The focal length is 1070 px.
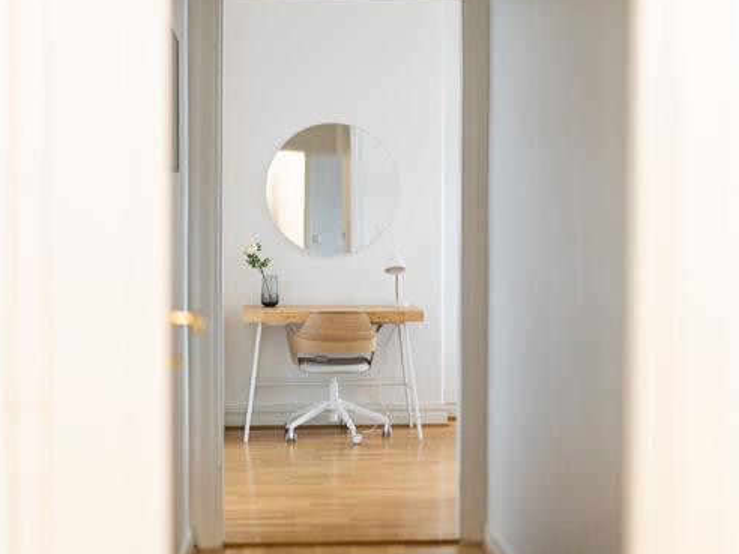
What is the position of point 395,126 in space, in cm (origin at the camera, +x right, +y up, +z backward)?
(17, 95, -671)

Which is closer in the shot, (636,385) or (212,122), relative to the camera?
(636,385)

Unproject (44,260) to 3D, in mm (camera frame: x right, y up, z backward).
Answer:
(-348, 18, -1149)

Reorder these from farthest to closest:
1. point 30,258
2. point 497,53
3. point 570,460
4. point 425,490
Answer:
point 425,490 > point 497,53 > point 570,460 > point 30,258

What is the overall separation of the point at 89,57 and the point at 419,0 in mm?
5849

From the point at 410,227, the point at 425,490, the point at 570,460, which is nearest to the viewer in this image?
the point at 570,460

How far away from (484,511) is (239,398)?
292cm

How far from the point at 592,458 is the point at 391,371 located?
13.6 ft

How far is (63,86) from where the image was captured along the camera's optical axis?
115cm

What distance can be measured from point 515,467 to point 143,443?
2424 mm

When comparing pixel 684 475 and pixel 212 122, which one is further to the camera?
pixel 212 122

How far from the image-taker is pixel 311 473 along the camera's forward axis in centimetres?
539

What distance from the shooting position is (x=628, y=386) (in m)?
1.29

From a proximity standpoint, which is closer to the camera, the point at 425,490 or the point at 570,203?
the point at 570,203

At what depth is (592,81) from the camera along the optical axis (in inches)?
102

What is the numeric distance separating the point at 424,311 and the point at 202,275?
2917 mm

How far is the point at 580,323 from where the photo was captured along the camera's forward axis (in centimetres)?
269

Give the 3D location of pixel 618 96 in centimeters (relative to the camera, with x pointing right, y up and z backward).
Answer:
(56, 41, -238)

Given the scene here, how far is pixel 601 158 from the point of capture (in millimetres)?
2515

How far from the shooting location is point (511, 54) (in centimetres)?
348

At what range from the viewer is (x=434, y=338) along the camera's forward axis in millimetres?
6716

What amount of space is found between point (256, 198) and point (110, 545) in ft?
18.1

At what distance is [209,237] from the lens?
12.7 ft
